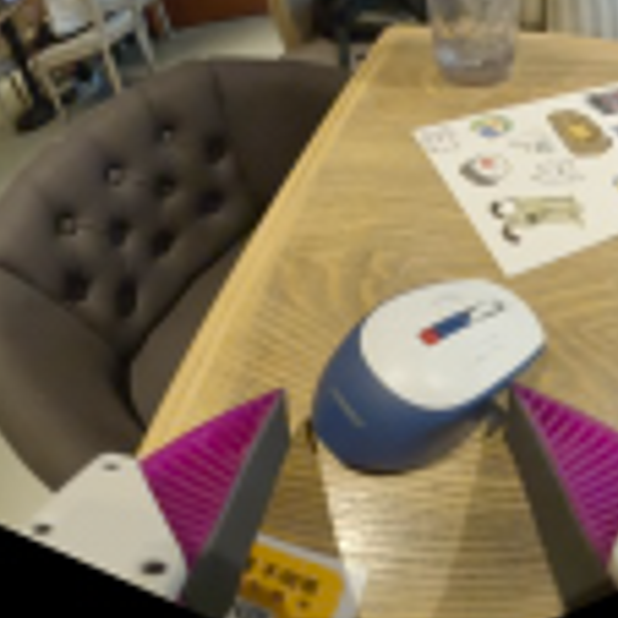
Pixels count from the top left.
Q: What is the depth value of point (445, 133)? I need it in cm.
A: The camera is 32.9 cm from point (445, 133).
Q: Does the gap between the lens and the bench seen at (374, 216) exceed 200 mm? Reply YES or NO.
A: YES
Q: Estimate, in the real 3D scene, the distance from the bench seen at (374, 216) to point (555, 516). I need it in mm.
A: The distance is about 228 mm.
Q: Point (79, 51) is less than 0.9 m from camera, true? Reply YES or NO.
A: NO
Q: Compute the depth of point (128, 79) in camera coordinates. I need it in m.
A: Close to 2.476 m.
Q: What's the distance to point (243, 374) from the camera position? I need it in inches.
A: That's 9.7 in.
